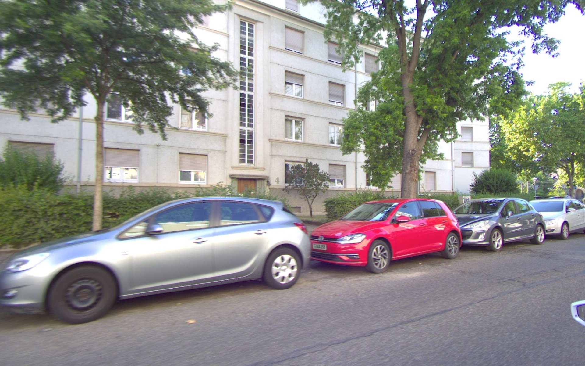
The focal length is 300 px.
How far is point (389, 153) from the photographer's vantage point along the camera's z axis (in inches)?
645

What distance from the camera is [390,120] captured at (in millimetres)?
13846

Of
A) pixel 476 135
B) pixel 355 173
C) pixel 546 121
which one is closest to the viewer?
pixel 355 173

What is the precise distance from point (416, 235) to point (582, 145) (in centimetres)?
4897

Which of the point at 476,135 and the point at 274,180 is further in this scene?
the point at 476,135

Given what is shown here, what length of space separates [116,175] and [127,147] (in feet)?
4.95

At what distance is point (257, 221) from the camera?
15.6 ft

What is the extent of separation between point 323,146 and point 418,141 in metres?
8.52

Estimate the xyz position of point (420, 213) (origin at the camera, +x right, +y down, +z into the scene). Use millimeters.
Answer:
(2875, 625, 6856)

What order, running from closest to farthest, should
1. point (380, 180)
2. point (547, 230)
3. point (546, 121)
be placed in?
point (547, 230), point (380, 180), point (546, 121)

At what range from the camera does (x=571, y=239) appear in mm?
10228

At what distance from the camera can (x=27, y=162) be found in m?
9.99

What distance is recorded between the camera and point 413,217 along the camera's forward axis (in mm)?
6703

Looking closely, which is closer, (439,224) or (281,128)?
(439,224)

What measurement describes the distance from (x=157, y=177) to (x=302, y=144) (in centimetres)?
963

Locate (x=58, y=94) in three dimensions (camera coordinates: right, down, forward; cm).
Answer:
(-650, -240, 827)

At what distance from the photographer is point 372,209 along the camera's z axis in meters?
8.03

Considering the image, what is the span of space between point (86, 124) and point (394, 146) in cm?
1573

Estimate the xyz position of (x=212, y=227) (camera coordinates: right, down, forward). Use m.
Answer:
(-1.21, 0.60, 4.41)

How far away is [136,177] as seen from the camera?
1596cm

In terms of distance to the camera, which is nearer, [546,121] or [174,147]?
[174,147]

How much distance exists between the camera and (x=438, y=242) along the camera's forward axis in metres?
7.07

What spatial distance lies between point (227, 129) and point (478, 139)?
3258 centimetres
